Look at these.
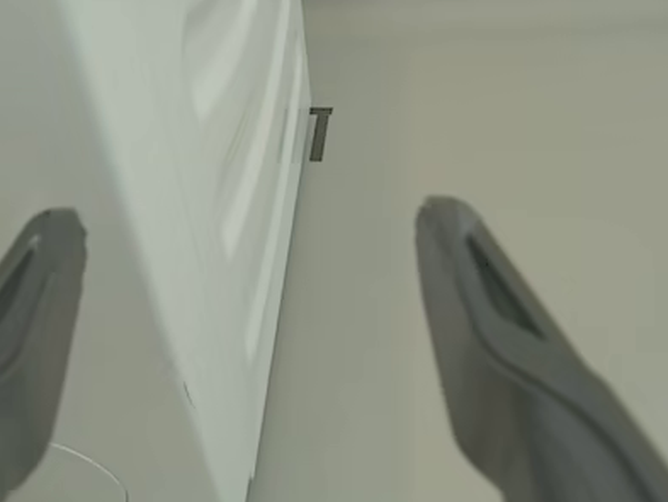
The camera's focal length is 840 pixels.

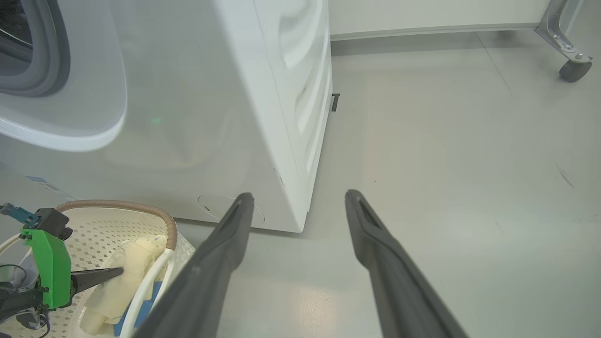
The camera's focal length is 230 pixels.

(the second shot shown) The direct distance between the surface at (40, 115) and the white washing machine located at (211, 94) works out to 29.8 cm.
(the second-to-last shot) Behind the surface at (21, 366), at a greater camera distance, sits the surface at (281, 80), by 52.6 cm.
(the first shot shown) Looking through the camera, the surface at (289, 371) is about 61.9 cm away.
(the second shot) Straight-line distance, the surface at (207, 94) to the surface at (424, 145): 47.1 cm.
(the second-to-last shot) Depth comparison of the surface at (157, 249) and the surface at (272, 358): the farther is the surface at (272, 358).
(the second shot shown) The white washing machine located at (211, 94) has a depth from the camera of 18.3 cm.
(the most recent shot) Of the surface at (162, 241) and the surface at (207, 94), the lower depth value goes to the surface at (207, 94).
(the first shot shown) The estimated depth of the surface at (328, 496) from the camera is 55.4 cm.
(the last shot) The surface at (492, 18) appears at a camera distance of 63.5 cm.
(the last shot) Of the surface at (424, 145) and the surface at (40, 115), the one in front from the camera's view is the surface at (40, 115).
